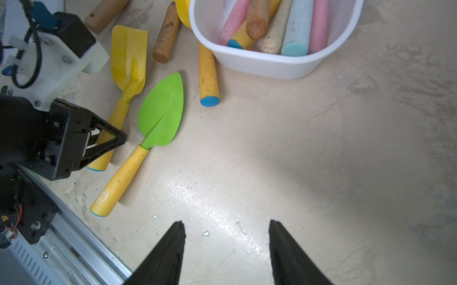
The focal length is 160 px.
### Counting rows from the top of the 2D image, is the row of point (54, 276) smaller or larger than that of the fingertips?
The row number is larger for point (54, 276).

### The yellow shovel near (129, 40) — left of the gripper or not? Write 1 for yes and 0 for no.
1

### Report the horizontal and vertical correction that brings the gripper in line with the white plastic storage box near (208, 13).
The horizontal and vertical correction to target the white plastic storage box is 23 mm left and 131 mm up.

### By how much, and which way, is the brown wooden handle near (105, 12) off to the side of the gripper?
The side offset from the fingertips to the brown wooden handle near (105, 12) works out to 196 mm left.

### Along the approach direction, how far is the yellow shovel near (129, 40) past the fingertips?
Projected onto the approach axis, the distance from the fingertips to the yellow shovel near (129, 40) comes to 218 mm.

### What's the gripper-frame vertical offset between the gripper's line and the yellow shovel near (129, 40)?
In the end effector frame, the vertical misalignment between the approach axis and the yellow shovel near (129, 40) is 107 mm up.

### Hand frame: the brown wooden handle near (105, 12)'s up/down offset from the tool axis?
On the wrist cam picture, the brown wooden handle near (105, 12) is away from where the fingers aim, vertically, by 146 mm up.

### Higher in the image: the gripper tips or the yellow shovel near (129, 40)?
The yellow shovel near (129, 40) is higher in the image.

